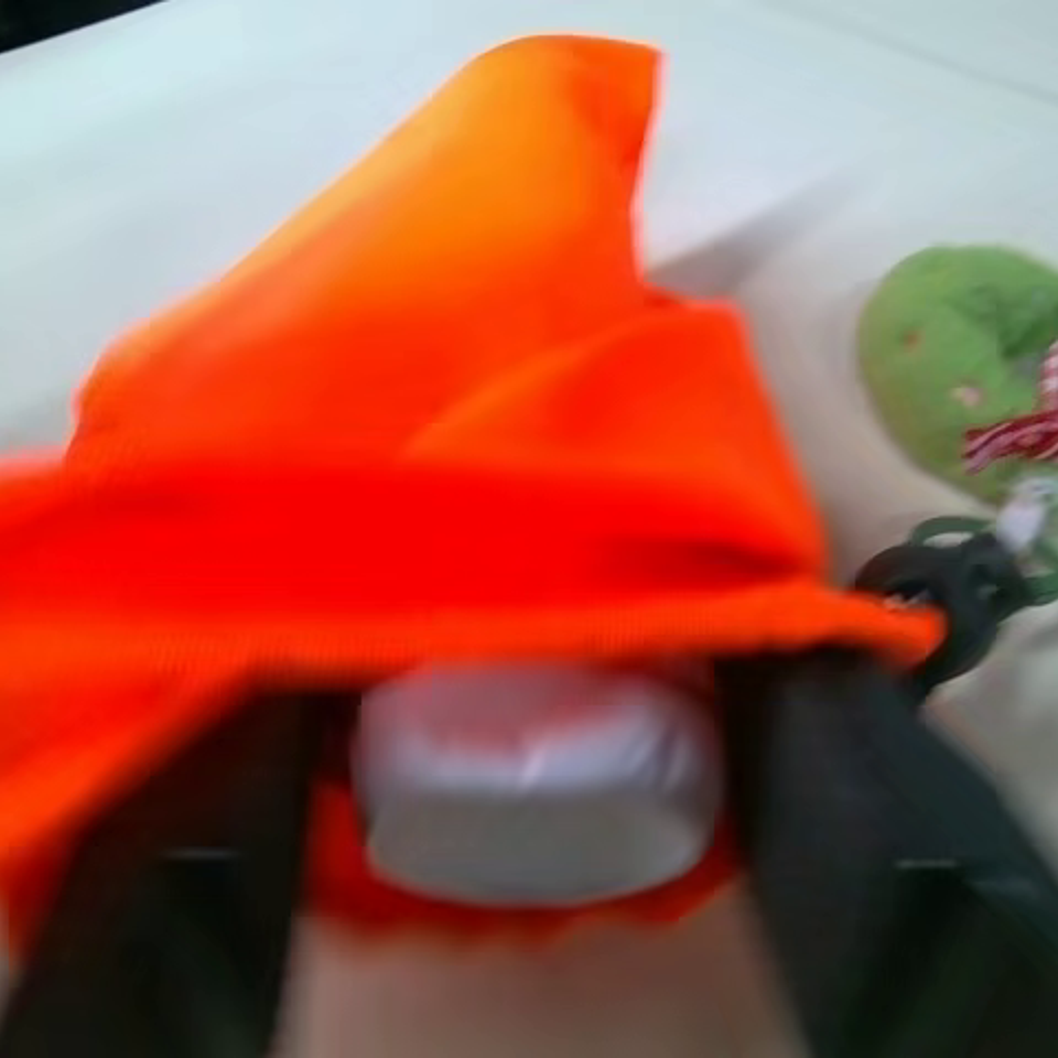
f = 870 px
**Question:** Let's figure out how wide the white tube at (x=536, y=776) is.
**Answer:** 3.2 centimetres

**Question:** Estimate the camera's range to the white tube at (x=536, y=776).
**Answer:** 7.1 centimetres

